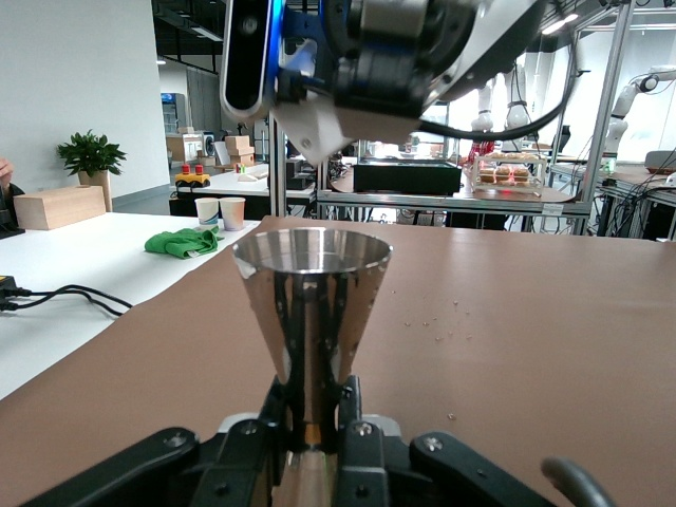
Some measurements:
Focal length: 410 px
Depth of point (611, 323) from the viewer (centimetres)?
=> About 64.7 cm.
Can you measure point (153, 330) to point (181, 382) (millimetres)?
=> About 153 mm.
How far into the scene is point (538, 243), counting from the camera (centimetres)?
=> About 110.6 cm.
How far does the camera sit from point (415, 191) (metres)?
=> About 1.850 m.
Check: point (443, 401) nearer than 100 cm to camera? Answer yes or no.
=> Yes.
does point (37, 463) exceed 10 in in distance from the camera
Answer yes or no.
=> Yes.
